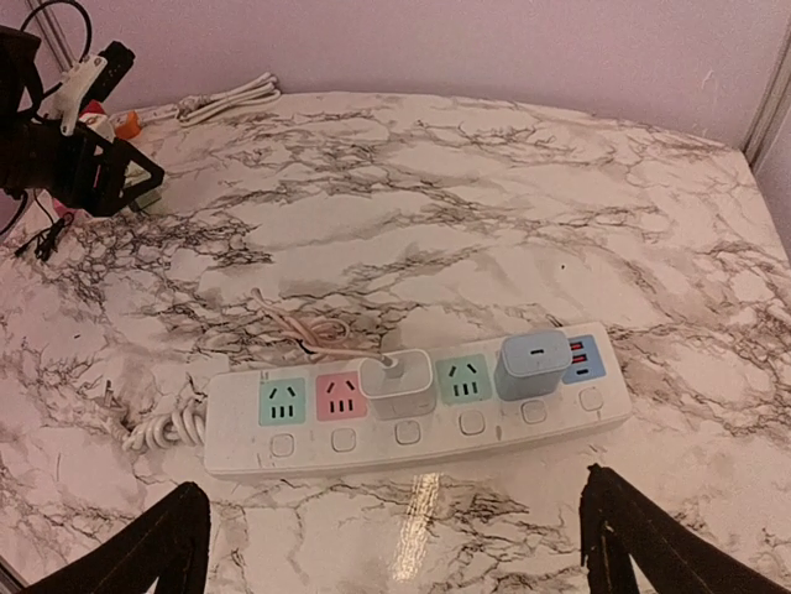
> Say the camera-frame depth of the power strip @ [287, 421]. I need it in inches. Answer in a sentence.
The estimated depth of the power strip @ [287, 421] from the camera is 10.9 in.
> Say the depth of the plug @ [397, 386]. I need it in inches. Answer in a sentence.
The estimated depth of the plug @ [397, 386] from the camera is 9.4 in.
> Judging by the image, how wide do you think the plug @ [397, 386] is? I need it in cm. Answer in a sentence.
Side to side, the width of the plug @ [397, 386] is about 4.2 cm.
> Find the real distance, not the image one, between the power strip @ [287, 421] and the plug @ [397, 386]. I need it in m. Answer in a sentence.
The vector from the power strip @ [287, 421] to the plug @ [397, 386] has a length of 0.089 m.
